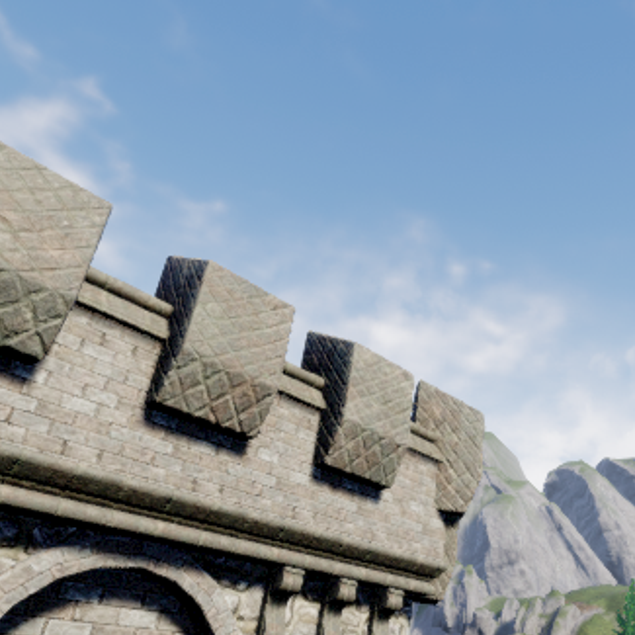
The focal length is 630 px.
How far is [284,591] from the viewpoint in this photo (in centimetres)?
813

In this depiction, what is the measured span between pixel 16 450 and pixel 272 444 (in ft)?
9.82

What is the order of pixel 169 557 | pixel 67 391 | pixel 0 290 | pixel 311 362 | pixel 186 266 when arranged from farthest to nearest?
pixel 311 362
pixel 186 266
pixel 169 557
pixel 67 391
pixel 0 290

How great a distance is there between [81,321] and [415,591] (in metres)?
6.24

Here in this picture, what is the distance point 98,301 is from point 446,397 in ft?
20.4

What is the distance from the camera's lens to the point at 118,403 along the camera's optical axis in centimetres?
720

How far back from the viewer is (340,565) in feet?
28.5

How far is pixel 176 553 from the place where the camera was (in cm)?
760

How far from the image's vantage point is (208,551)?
7704 millimetres

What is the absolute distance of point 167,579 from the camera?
7511mm

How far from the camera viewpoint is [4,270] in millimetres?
6317

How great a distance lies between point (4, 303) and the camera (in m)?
6.34

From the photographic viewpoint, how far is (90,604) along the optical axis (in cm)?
733

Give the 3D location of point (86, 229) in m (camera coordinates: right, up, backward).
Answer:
(-2.29, 0.89, -6.92)

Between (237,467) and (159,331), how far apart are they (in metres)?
1.91

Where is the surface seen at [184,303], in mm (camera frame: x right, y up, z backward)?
(-1503, 144, -7781)

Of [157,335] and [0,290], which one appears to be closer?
[0,290]

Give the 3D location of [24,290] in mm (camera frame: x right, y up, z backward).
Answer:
(-2671, 240, -6412)

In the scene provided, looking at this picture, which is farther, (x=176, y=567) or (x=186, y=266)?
(x=186, y=266)

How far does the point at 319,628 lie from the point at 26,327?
544 cm

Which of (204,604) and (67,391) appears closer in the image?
(67,391)

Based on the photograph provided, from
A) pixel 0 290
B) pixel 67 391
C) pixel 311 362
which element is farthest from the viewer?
pixel 311 362

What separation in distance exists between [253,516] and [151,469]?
1.40m
